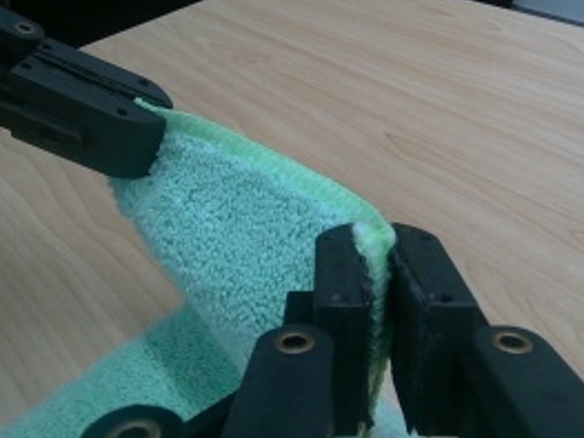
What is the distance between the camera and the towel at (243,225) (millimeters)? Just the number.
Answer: 110
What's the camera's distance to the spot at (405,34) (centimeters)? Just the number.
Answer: 40.7
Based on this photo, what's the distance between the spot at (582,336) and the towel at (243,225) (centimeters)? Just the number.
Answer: 15.4
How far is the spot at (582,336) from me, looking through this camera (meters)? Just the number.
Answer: 0.183
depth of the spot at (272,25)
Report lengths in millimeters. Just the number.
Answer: 457
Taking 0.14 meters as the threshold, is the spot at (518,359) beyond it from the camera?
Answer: no
